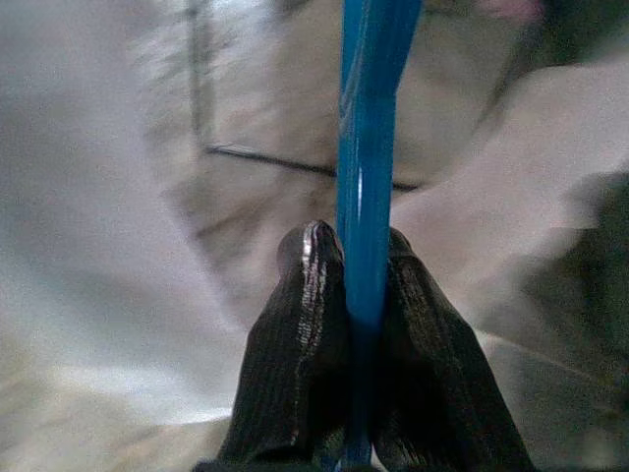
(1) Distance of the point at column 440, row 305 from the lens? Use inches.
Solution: It's about 2.5in away.
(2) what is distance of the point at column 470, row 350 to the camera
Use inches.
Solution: Roughly 2.3in.
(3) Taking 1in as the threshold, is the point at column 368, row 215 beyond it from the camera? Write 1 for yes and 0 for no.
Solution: 1
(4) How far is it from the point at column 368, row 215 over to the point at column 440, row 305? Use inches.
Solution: Just about 0.7in.
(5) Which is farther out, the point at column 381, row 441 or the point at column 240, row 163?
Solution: The point at column 240, row 163.
